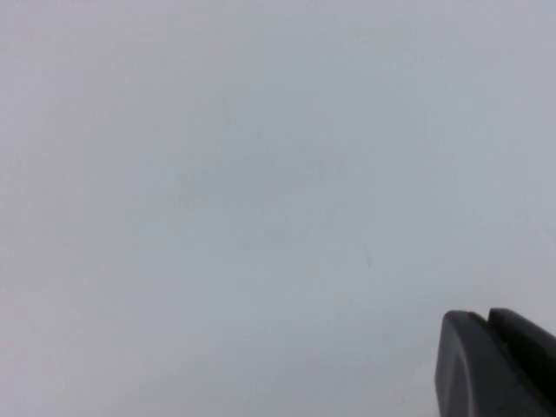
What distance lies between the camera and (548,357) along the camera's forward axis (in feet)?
0.289

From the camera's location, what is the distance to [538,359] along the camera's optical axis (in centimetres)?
8.9

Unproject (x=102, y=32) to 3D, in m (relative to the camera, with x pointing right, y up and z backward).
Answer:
(-0.119, 0.127, -0.366)

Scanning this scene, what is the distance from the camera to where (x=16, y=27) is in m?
0.368

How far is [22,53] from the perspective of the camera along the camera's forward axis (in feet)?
1.199

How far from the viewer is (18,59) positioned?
0.365 meters

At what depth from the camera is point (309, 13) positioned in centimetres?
36.3

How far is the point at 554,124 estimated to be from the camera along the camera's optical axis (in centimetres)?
34.3

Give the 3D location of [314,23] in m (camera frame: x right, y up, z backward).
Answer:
(0.028, 0.132, -0.361)

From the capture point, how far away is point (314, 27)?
14.18 inches

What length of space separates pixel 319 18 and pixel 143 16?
0.122 m

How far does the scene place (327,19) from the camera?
36.1 cm

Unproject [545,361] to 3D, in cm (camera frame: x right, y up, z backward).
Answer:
(4.5, -2.4, -8.8)
